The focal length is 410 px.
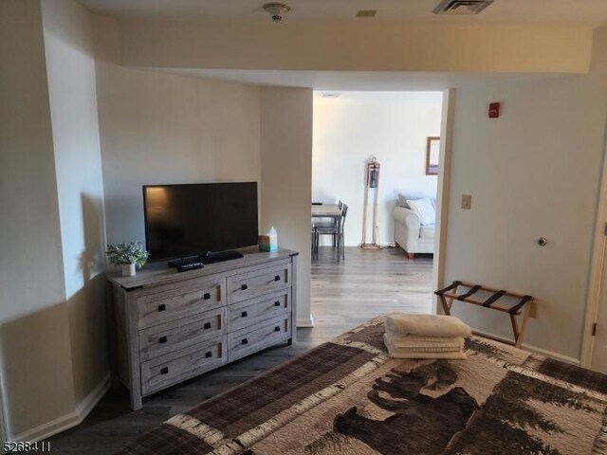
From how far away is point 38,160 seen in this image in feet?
6.84

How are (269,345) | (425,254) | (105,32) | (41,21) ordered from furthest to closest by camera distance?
1. (425,254)
2. (269,345)
3. (105,32)
4. (41,21)

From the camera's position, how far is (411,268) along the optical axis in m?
5.86

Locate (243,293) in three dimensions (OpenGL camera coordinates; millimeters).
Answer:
(-436, -477, -2977)

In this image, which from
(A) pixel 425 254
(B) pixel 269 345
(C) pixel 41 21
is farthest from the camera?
(A) pixel 425 254

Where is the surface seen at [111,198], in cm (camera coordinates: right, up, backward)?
(-129, 19, -276)

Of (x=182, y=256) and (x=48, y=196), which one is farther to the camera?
(x=182, y=256)

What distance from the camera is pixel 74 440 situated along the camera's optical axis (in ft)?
7.31

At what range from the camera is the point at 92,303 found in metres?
2.57

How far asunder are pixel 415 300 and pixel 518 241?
1556mm

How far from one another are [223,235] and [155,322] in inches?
32.7

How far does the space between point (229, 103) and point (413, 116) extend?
4663mm

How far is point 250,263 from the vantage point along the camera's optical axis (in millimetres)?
2975

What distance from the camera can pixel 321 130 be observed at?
7129 millimetres

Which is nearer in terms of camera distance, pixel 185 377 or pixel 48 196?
pixel 48 196

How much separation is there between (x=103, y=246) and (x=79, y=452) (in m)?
1.21

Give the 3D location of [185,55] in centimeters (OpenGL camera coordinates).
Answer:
(-78, 113, -271)

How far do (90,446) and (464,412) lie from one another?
194cm

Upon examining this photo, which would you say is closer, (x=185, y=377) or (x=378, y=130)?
(x=185, y=377)

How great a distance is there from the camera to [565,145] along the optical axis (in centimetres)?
288

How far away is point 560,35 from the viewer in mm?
2713

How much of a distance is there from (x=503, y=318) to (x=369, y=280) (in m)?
2.09

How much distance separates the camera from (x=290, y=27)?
2734 mm
